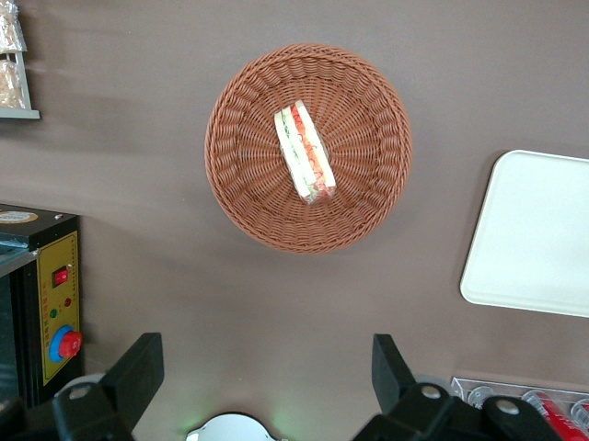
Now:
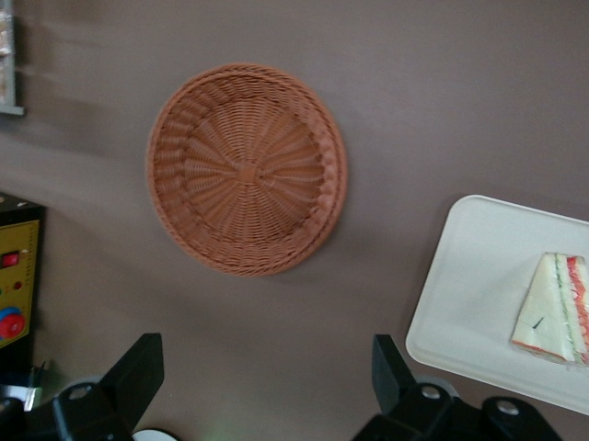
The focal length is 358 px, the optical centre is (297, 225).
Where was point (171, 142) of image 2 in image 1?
[226, 131]
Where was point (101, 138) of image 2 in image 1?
[137, 134]
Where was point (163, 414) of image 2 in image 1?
[234, 397]
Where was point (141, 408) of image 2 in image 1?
on the gripper
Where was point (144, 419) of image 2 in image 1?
[216, 405]
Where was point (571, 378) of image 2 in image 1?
out of view
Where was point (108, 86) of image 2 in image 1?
[138, 78]
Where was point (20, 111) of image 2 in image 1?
[37, 115]
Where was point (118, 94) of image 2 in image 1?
[151, 85]
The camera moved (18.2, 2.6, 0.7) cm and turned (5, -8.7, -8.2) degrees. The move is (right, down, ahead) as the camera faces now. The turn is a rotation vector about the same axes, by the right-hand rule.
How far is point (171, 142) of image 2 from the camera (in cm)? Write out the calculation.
Match in image 1: (226, 131)
Lens distortion: small
With the camera's turn undone = (226, 131) rotated by (-5, 8.7, 8.2) degrees = (293, 160)
Disparity in x = 293 - 171 = 122 px
Pixels from centre = 293 - 297 = -4 px
Depth = (focal length × move right - pixels from centre × move ahead) / disparity = (358 × 18.2 - (-4) × 0.7) / 122 = (6515.6 - (-2.8)) / 122 = 6518.4 / 122 = 53.4 cm
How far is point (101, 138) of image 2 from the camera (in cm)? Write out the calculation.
Match in image 1: (137, 134)
Lens distortion: small
With the camera's turn undone = (137, 134) rotated by (-5, 8.7, 8.2) degrees = (212, 154)
Disparity in x = 212 - 101 = 111 px
Pixels from centre = 212 - 297 = -85 px
Depth = (focal length × move right - pixels from centre × move ahead) / disparity = (358 × 18.2 - (-85) × 0.7) / 111 = (6515.6 - (-59.5)) / 111 = 6575.1 / 111 = 59.2 cm
